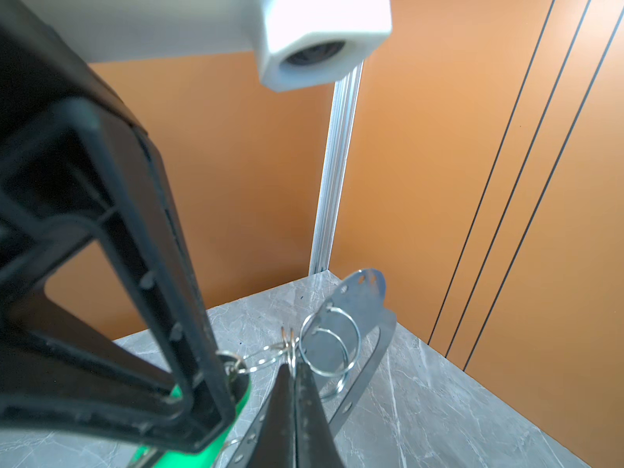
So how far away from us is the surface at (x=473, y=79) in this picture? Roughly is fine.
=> The surface at (x=473, y=79) sits about 46 cm away.
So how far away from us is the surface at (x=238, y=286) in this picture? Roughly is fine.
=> The surface at (x=238, y=286) sits about 66 cm away.
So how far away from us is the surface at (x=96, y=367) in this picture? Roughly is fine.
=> The surface at (x=96, y=367) sits about 7 cm away.
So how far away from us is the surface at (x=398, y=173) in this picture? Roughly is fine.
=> The surface at (x=398, y=173) sits about 59 cm away.
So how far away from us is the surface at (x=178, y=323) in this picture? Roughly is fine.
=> The surface at (x=178, y=323) sits about 6 cm away.
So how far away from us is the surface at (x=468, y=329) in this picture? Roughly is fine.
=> The surface at (x=468, y=329) sits about 53 cm away.
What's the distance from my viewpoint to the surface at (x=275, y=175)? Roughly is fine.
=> Approximately 61 cm.
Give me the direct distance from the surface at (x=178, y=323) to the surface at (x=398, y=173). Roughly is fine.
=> approx 59 cm
